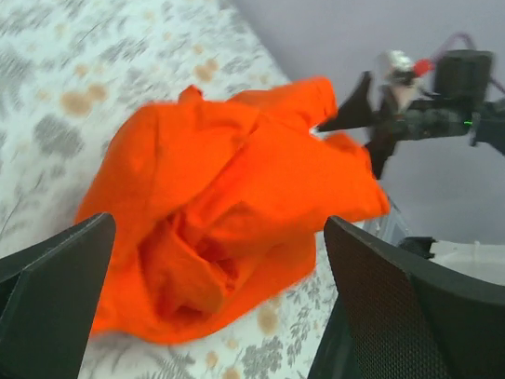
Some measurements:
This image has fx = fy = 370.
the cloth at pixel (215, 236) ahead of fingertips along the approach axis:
82mm.
